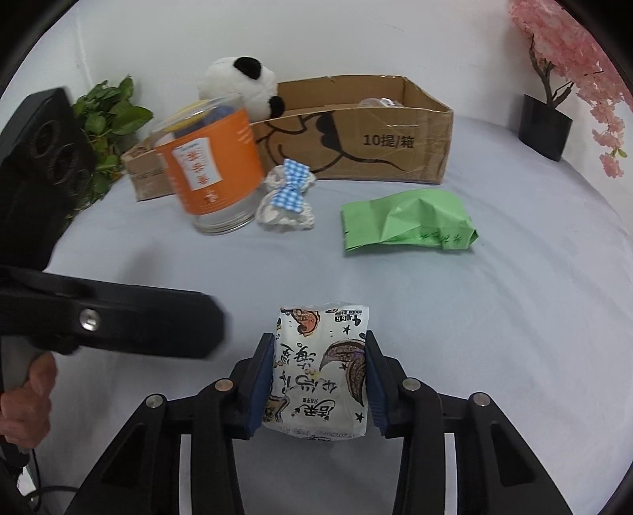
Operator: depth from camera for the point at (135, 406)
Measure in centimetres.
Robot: 11.0 centimetres.
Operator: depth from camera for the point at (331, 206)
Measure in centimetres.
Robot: 20.2 centimetres.
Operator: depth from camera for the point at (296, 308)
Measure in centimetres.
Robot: 12.5 centimetres.
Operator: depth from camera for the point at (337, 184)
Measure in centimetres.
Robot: 22.4 centimetres.
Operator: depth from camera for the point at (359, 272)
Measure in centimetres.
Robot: 15.6 centimetres.
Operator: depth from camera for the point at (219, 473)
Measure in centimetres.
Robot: 4.1 centimetres.
